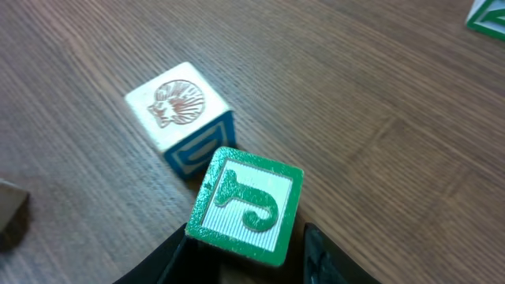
Alignment to the blue-faced cube @ (181,110), two components please: lateral and vertical. left by 25 millimetres, up by 42 millimetres
Alignment to the green cube @ (486,16), two components please: lateral and vertical. right by 133 millimetres, up by 76 millimetres
If the gripper moves 40 millimetres in the direction it points, is it still short of the green cube @ (486,16), or not? True or false? true
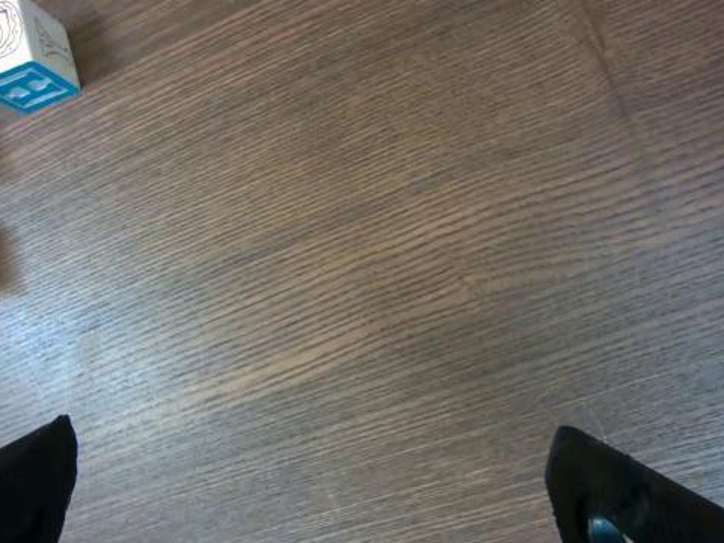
Alignment to the blue-faced cube @ (20,61), two components please: lateral and vertical. left by 114 millimetres, up by 67 millimetres
If the gripper moves 100 millimetres in the direction it points, is it still short of the blue-faced cube @ (20,61), or not? True or false? true
